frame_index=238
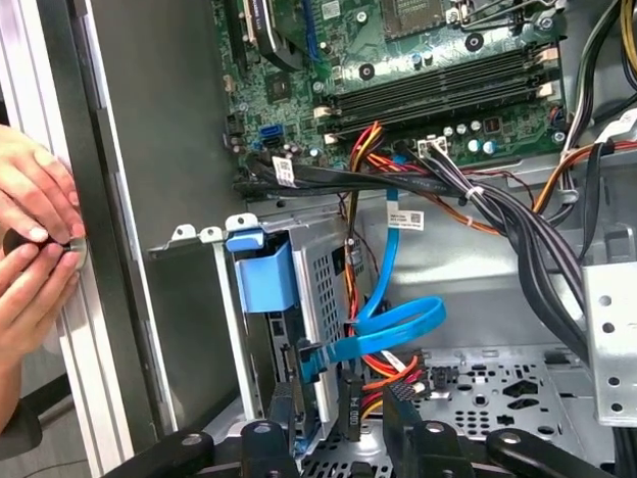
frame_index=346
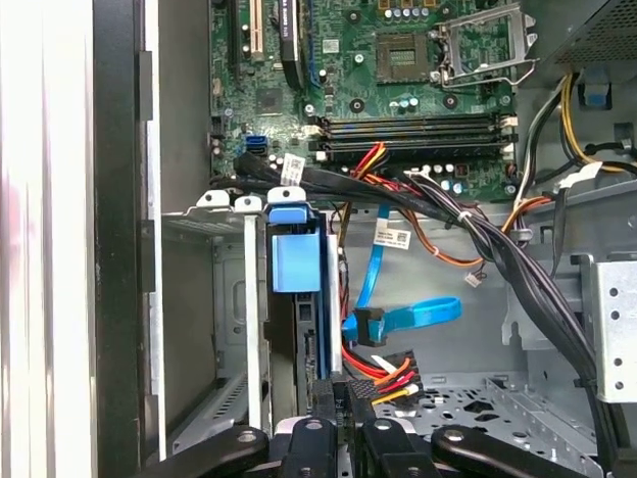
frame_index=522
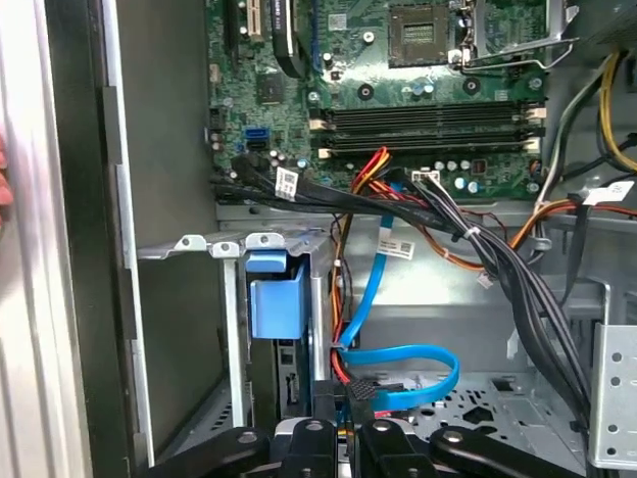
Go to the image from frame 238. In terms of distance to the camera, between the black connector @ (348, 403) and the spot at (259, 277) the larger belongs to the spot at (259, 277).
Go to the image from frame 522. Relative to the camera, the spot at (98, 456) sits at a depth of 17.8 cm.
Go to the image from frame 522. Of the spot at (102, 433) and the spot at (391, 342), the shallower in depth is the spot at (102, 433).
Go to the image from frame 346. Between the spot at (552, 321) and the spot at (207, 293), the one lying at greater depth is the spot at (207, 293).
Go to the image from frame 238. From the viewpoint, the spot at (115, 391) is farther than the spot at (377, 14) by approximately 16.4 cm.
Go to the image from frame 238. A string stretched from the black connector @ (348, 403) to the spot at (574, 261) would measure 13.2 cm.
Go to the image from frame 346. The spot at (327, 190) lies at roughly 25.7 cm from the camera.
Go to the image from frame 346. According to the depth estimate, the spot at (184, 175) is 26.5 cm from the camera.
